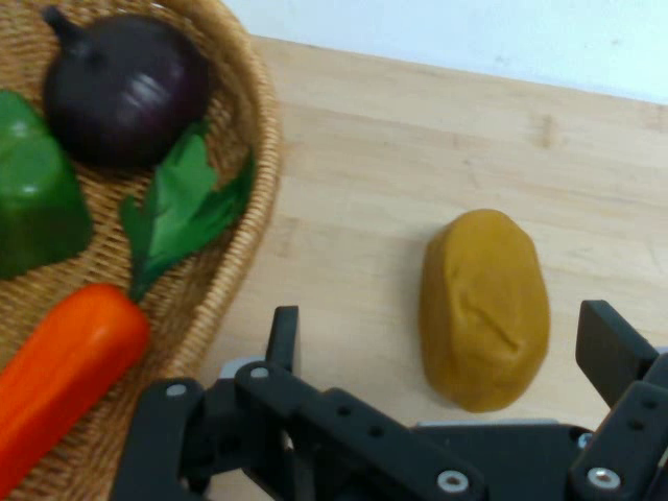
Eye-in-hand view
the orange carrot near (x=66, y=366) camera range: 0.268 meters
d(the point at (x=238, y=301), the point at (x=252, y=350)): 0.028 meters
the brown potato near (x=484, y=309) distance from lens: 0.276 meters
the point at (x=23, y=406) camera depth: 0.257 meters
